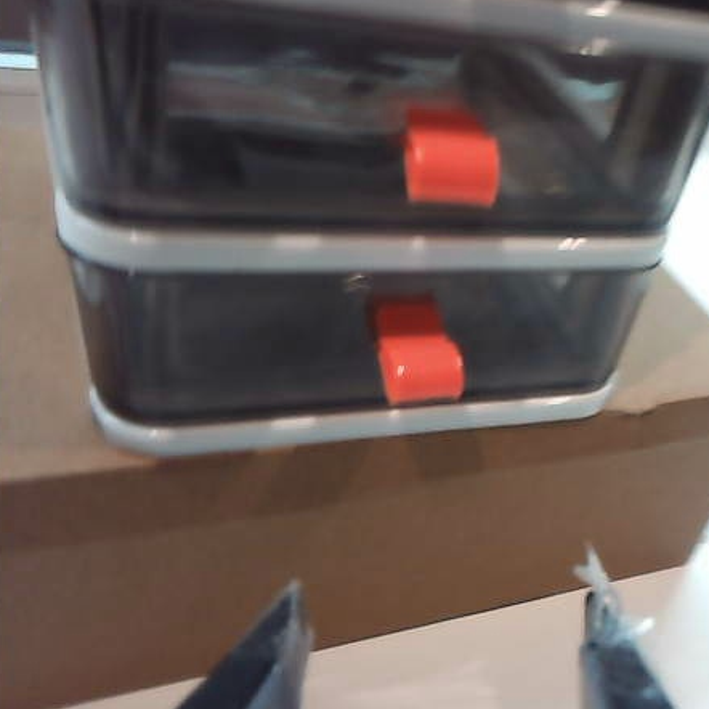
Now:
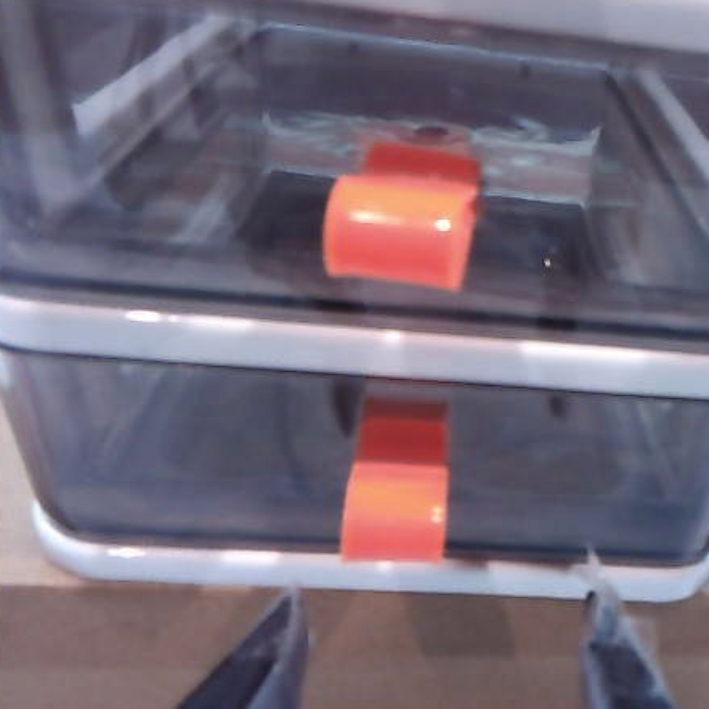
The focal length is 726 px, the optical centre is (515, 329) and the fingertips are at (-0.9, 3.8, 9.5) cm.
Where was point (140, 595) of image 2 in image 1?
[204, 465]
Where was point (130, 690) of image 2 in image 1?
[191, 546]
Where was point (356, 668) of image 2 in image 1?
[371, 498]
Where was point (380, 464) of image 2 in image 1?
[402, 338]
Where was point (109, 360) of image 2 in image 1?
[196, 272]
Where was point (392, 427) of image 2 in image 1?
[400, 311]
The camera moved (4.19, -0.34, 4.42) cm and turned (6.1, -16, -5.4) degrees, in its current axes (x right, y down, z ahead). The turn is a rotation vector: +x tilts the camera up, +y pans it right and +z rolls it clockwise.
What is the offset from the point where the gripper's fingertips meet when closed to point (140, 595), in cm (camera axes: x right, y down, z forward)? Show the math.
Match in image 1: (204, 465)
Lens distortion: small
Without the rotation = (204, 465) rotated by (-6.1, 16, 5.4) degrees = (405, 514)
Shift in x = 405 - 140 = 265 px
Pixels from centre = 405 - 515 = -110 px
Depth = (focal length · move right - pixels from centre · move ahead) / shift = (726 · 4.19 - (-110) · 4.42) / 265 = (3041.94 - (-486.2)) / 265 = 3528.14 / 265 = 13.3 cm
Right of the camera = (x - centre x) · depth / focal length = (140 - 515) · 13.3 / 726 = -6.9 cm
Down from the camera = (y - centre y) · depth / focal length = (595 - 329) · 13.3 / 726 = 4.9 cm
From the fingertips = (right, down, depth) - fingertips = (-6.9, 4.9, 13.3) - (-0.9, 3.8, 9.5) = (-6.0, 1.1, 3.8) cm
If I closed now, would that point be between the fingertips? no
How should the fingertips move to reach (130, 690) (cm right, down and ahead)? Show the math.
Match in image 1: (191, 546)
Lens distortion: small
Without the rotation = (191, 546) rotated by (-6.1, 16, 5.4) degrees = (384, 590)
Shift in x = 384 - 130 = 254 px
Pixels from centre = 384 - 515 = -131 px
Depth = (focal length · move right - pixels from centre · move ahead) / shift = (726 · 4.19 - (-131) · 4.42) / 254 = (3041.94 - (-579.02)) / 254 = 3620.96 / 254 = 14.3 cm
Right of the camera = (x - centre x) · depth / focal length = (130 - 515) · 14.3 / 726 = -7.6 cm
Down from the camera = (y - centre y) · depth / focal length = (690 - 329) · 14.3 / 726 = 7.1 cm
From the fingertips = (right, down, depth) - fingertips = (-7.6, 7.1, 14.3) - (-0.9, 3.8, 9.5) = (-6.7, 3.3, 4.8) cm
If I closed now, would that point be between the fingertips? no
